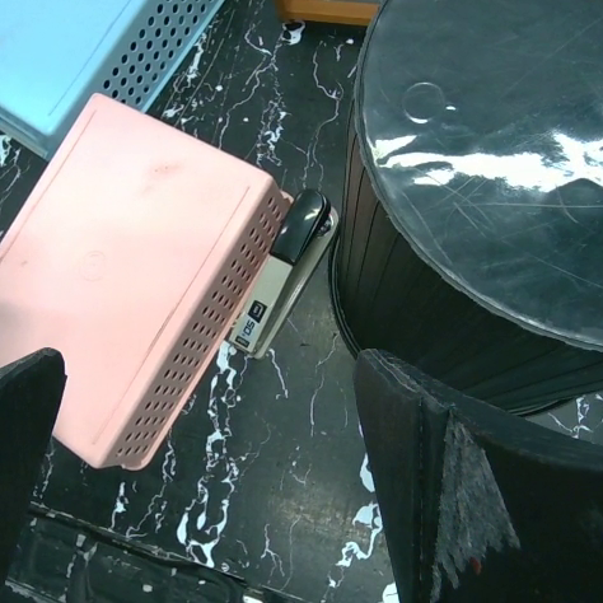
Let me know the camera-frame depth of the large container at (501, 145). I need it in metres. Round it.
I'd say 0.17 metres.
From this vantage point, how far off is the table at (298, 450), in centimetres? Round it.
Roughly 43 centimetres from the viewpoint.
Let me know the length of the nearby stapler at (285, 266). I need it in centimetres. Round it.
Roughly 14 centimetres.
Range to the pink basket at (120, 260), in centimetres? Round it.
I'd estimate 41 centimetres.
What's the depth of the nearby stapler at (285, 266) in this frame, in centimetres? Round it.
About 41 centimetres from the camera.
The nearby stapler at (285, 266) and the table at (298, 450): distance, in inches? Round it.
About 6 inches, straight-line.
